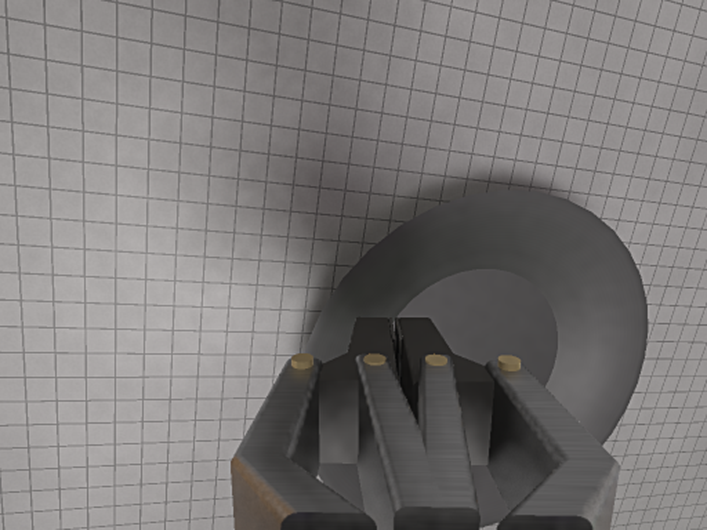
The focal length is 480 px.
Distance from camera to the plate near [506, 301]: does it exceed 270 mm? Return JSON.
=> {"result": false}
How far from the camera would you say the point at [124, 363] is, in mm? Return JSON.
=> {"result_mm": 157}
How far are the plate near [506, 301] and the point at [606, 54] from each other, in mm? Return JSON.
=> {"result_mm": 94}
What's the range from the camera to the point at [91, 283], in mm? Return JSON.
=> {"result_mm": 147}
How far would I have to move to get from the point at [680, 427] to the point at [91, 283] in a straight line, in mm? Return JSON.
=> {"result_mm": 269}
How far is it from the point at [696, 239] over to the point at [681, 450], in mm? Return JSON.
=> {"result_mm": 114}
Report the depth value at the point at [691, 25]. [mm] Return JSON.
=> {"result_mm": 172}
